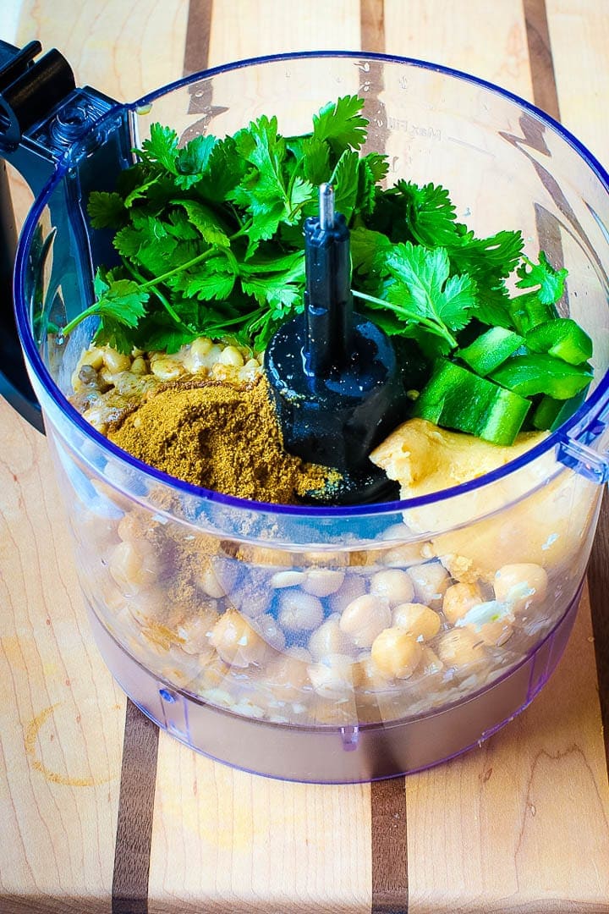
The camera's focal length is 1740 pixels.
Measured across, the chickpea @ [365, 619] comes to 1.1 cm.
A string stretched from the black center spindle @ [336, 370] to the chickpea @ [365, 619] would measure 6.9 cm.
